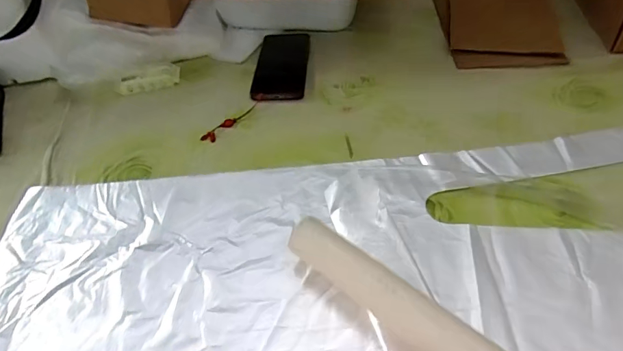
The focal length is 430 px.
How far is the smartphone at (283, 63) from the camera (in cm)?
64.5
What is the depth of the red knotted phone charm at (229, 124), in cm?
57.5
